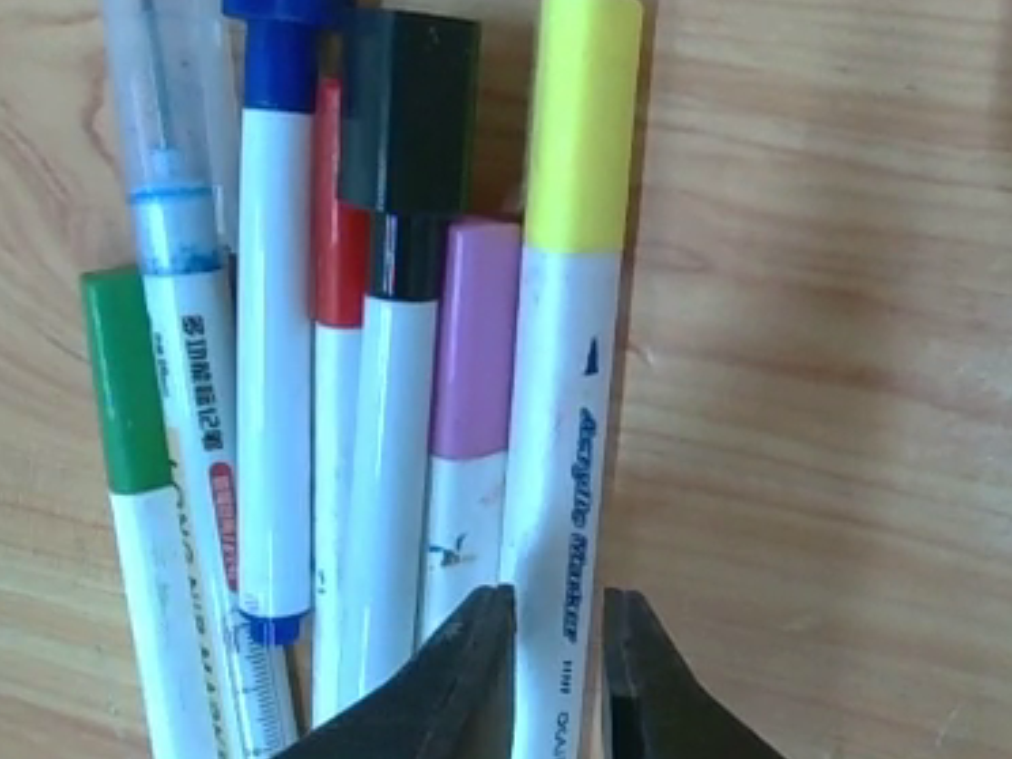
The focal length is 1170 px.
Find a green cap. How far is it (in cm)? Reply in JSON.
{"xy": [121, 360], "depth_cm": 16.0}
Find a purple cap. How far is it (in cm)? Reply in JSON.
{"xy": [482, 240], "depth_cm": 14.3}
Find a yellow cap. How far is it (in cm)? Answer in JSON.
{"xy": [594, 20], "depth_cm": 13.4}
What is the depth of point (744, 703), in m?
0.165
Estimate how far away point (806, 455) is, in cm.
15.3
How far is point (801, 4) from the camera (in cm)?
13.8
